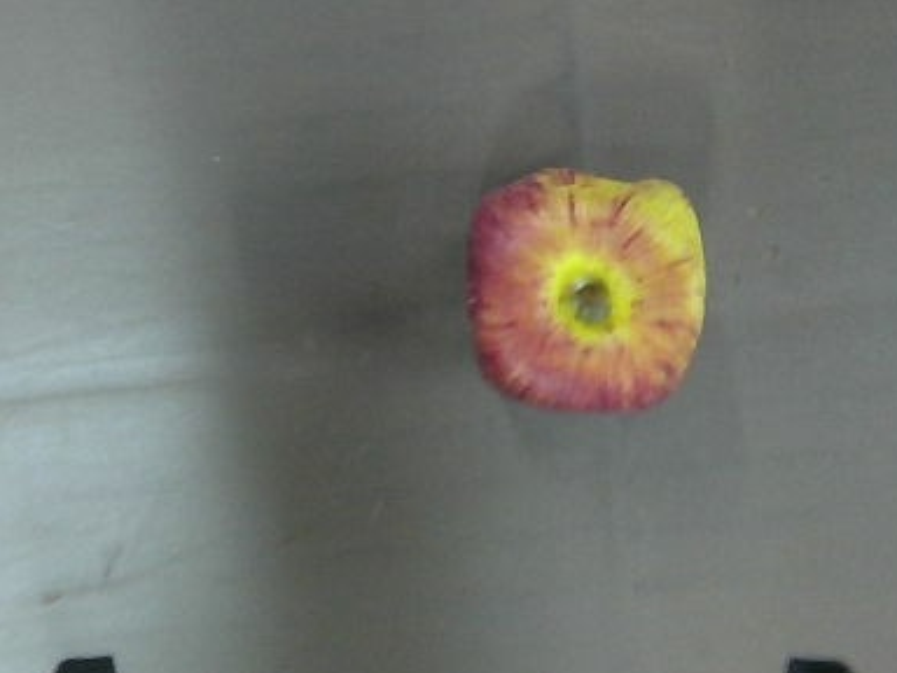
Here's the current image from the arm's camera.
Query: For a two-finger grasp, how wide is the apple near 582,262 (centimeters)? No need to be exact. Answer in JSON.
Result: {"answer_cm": 6}
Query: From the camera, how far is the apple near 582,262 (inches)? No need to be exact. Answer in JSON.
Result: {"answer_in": 11}
